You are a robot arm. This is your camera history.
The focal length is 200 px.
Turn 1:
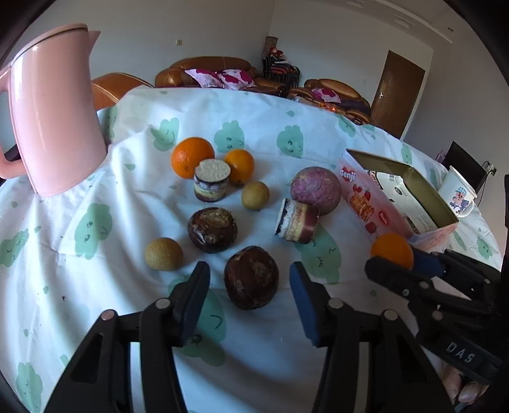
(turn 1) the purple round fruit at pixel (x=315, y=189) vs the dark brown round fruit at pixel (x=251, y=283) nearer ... dark brown round fruit
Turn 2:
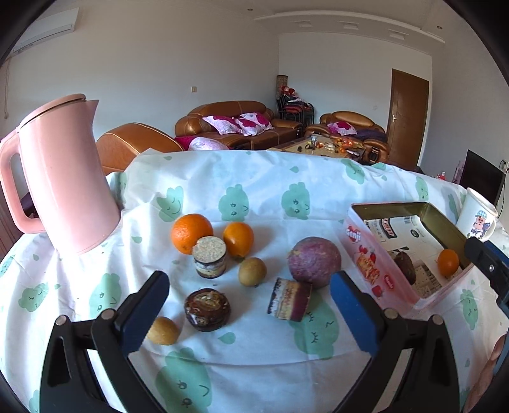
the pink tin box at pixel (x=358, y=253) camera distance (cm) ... 19
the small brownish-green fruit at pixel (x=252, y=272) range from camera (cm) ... 17
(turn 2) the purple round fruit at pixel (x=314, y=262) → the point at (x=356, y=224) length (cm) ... 8
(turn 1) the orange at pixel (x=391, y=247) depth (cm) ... 11
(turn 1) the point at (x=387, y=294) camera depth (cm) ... 14
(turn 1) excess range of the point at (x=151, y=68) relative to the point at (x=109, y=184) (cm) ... 148
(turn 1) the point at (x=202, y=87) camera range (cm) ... 179
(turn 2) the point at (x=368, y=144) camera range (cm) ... 264
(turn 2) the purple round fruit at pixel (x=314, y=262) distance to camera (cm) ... 15
